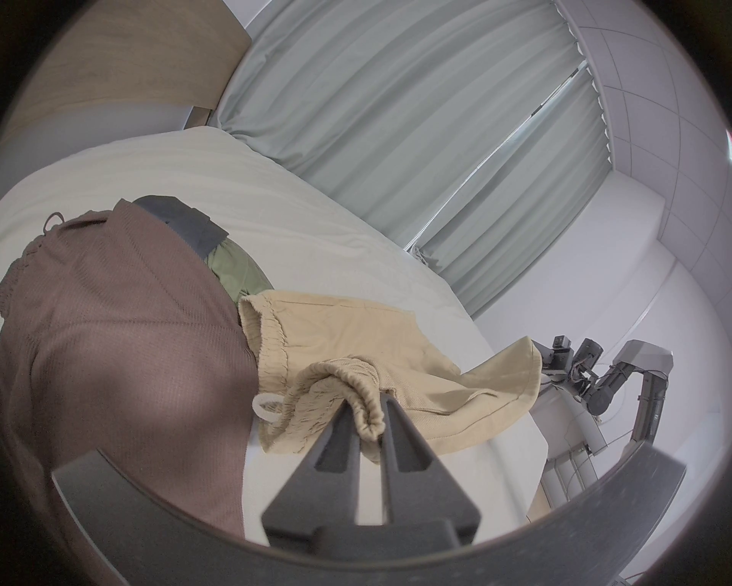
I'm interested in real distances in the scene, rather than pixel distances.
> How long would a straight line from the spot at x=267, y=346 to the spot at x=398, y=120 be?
Around 47.2 in
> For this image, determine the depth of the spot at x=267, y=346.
Around 6.9 in
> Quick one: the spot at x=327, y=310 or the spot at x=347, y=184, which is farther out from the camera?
The spot at x=347, y=184
